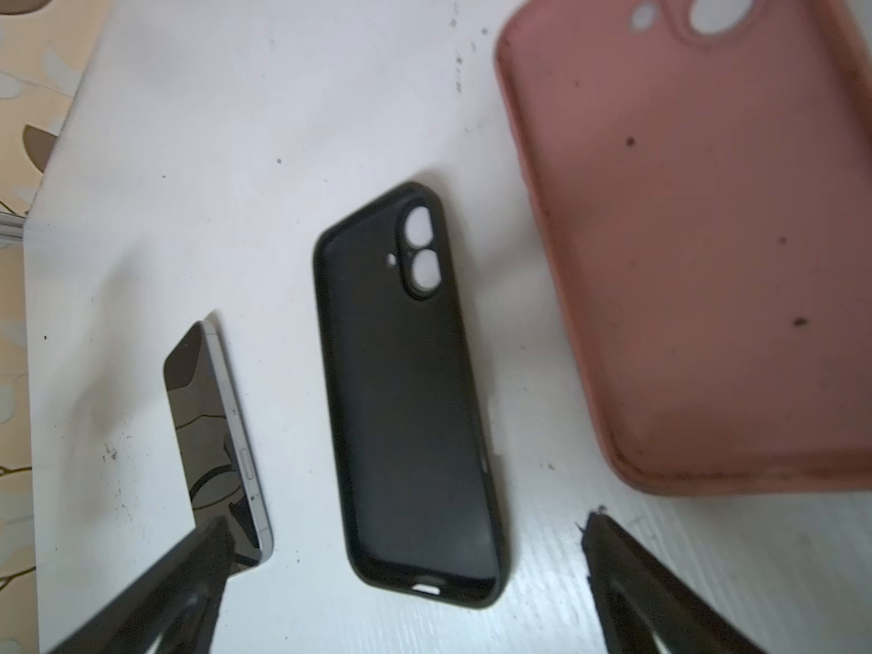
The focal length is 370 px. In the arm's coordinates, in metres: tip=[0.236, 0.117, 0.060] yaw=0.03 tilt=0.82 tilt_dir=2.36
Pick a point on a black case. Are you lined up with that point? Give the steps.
Black case: pixel (420, 520)
Spot straight below the gripper: (482, 486)
Error right in the picture ≈ -0.029 m
Error up in the picture ≈ -0.018 m
Picture right, in the arm's axes = (cos(yaw), sin(yaw)) = (cos(0.03), sin(0.03)) = (1.000, 0.030)
Picture up, in the arm's axes = (-sin(yaw), cos(yaw)) = (-0.030, 1.000)
Move = error right * picture right + error up * picture up = -0.029 * (1.000, 0.030) + (-0.018) * (-0.030, 1.000) = (-0.028, -0.019) m
Goal = tip + move = (0.236, 0.117) + (-0.028, -0.019) = (0.208, 0.098) m
Distance to move = sqrt((-0.028)^2 + (-0.019)^2) = 0.034 m
Lined up (within 0.02 m)? 0.034 >= 0.02, so no
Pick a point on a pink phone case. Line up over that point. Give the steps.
Pink phone case: pixel (721, 177)
Spot straight below the gripper: (482, 486)
Error right in the picture ≈ 0.071 m
Error up in the picture ≈ 0.087 m
Picture right, in the arm's axes = (cos(yaw), sin(yaw)) = (cos(0.03), sin(0.03)) = (1.000, 0.030)
Picture up, in the arm's axes = (-sin(yaw), cos(yaw)) = (-0.030, 1.000)
Move = error right * picture right + error up * picture up = 0.071 * (1.000, 0.030) + 0.087 * (-0.030, 1.000) = (0.068, 0.089) m
Goal = tip + move = (0.236, 0.117) + (0.068, 0.089) = (0.304, 0.206) m
Distance to move = sqrt(0.068^2 + 0.089^2) = 0.112 m
Lined up already (within 0.02 m)? 0.112 >= 0.02, so no
